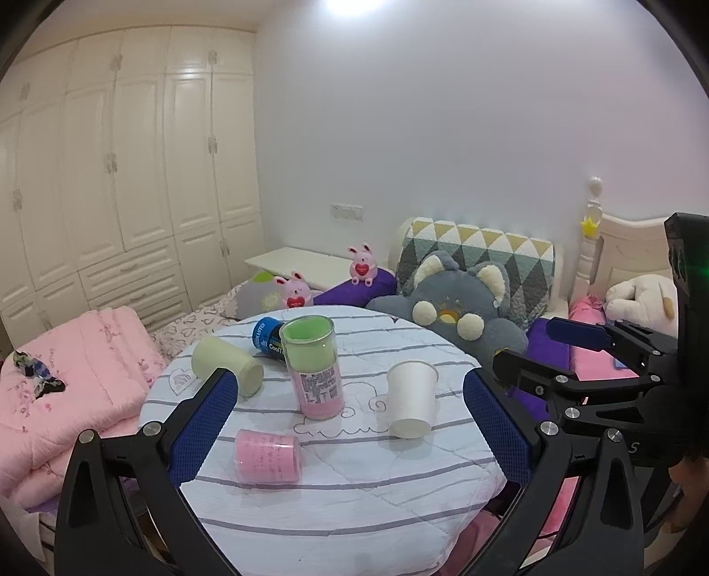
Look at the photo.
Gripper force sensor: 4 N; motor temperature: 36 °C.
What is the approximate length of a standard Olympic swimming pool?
Approximately 50 metres.
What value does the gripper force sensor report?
It reports 4 N.
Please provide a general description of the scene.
The photograph shows a bedroom in which a round table with a striped covering holds several cup-like containers, with black gripper jaws in the foreground. Tall white wardrobes stand to the left, near pink bedding. A large grey plush toy rests against a patterned backrest behind the table.
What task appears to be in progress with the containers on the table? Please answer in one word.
Stacking.
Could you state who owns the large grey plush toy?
The owner of the plush toy cannot be determined from the photograph.
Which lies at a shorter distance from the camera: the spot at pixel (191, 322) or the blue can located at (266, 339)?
The blue can located at (266, 339)
